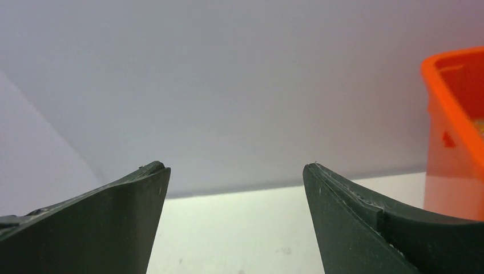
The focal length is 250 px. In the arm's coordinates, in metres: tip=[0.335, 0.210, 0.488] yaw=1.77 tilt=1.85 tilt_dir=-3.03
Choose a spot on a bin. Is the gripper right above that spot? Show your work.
Bin: at (452, 69)
Where the gripper would land: below the picture
Offset right in the picture ≈ 0.323 m
Offset up in the picture ≈ 0.275 m
Picture right, in the arm's axes = (cos(yaw), sin(yaw)) = (cos(1.77), sin(1.77)) = (-0.198, 0.980)
Picture up, in the arm's axes = (-sin(yaw), cos(yaw)) = (-0.980, -0.198)
Move = offset right · picture right + offset up · picture up = 0.323 · (-0.198, 0.980) + 0.275 · (-0.980, -0.198) = (-0.333, 0.262) m
New position = tip + move = (0.335, 0.210) + (-0.333, 0.262) = (0.002, 0.472) m
Length of the move = √((-0.333)² + 0.262²) = 0.424 m
Lined up (within 0.02 m)? 0.424 ≥ 0.02, so no
